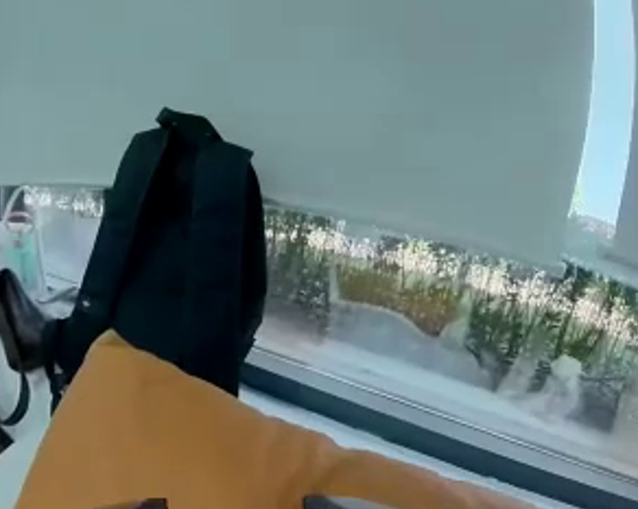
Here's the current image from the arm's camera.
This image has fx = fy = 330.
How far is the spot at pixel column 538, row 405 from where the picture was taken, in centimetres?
That's 74.5 cm.
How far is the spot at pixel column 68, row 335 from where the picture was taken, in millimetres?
The depth is 430 mm.
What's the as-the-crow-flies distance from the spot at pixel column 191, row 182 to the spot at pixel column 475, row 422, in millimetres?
The distance is about 644 mm.
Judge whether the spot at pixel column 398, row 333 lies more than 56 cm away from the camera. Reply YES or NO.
YES
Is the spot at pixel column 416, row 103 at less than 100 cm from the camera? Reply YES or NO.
YES
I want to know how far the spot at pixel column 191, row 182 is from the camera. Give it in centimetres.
It's roughly 46.0 cm from the lens.
